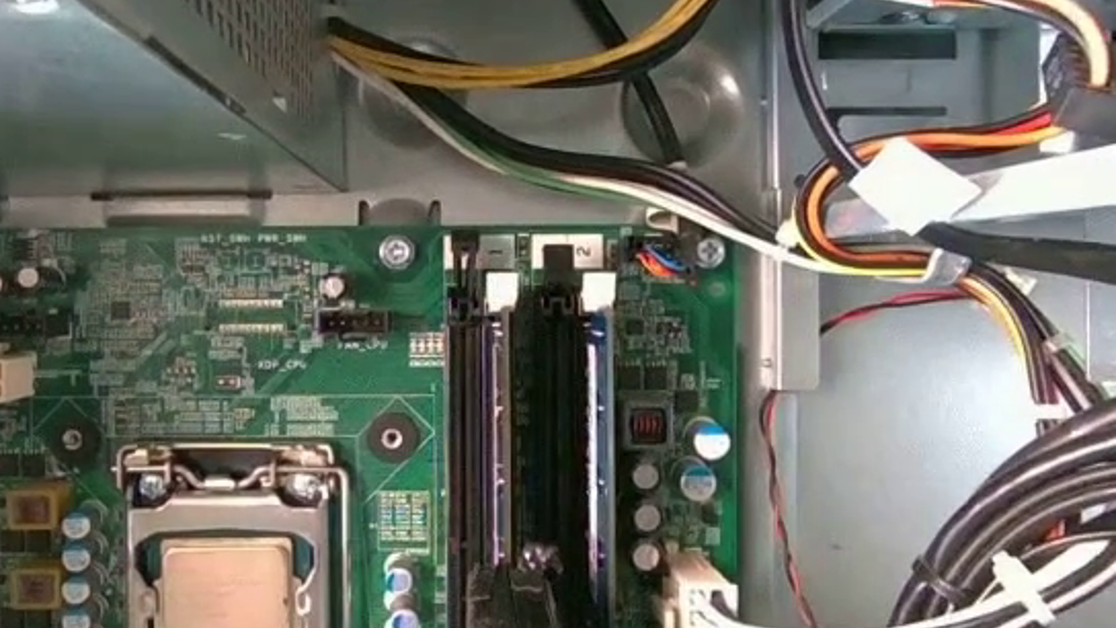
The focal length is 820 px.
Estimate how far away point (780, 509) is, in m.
0.197
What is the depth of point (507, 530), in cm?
16.9
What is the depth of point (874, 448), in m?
0.203
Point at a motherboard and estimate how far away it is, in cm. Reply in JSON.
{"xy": [128, 471], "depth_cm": 18.6}
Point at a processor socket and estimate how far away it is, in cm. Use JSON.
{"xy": [224, 624], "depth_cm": 18.3}
